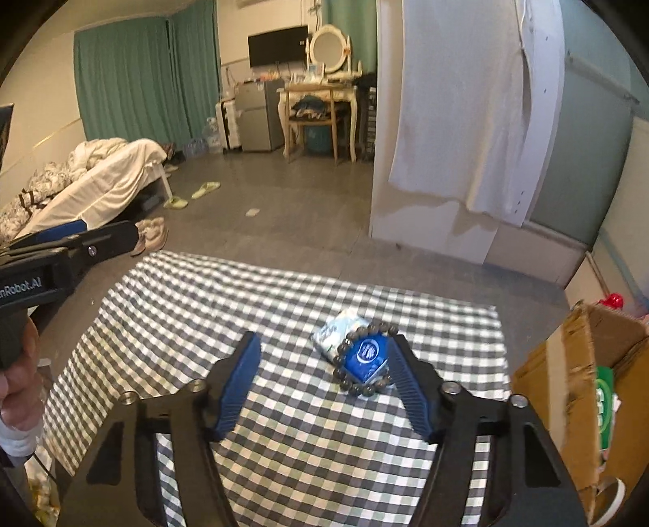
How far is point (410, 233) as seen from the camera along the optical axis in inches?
44.72

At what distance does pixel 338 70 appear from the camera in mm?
1838

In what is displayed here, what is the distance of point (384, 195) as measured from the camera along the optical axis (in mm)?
1053

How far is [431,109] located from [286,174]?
4.731ft

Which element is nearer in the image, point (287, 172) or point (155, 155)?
point (155, 155)

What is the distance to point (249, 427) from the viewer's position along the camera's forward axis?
0.195 m

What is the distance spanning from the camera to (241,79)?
2.222 m

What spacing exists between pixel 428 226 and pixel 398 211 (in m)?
0.158

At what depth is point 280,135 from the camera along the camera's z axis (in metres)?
2.458

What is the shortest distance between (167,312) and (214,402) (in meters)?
0.293

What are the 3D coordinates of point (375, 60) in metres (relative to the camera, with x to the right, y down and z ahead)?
(0.470, -1.964, 1.666)

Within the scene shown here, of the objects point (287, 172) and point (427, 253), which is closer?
point (427, 253)

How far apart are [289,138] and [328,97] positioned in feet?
2.197

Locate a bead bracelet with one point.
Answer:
(342, 374)

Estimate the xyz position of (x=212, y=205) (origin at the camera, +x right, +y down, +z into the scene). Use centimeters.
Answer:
(-79.9, -47.7, 162.3)

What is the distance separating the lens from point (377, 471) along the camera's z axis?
0.160 m

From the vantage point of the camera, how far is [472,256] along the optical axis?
1075 millimetres

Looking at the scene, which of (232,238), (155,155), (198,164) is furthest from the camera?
(198,164)
